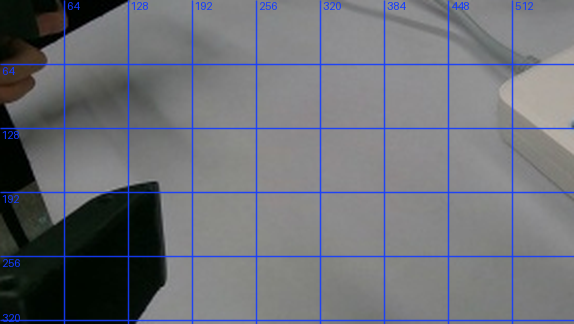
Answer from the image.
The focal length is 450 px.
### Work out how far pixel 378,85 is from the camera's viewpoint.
0.285 m

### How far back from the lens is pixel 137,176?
0.309 m

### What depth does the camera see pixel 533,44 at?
0.260 m

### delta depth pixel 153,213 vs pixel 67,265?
0.025 m

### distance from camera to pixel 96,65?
0.453 m

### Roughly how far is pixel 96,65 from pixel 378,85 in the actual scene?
0.298 m

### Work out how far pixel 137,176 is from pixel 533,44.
0.267 m

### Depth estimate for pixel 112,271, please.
0.076 m

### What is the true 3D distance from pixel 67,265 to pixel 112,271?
0.011 m

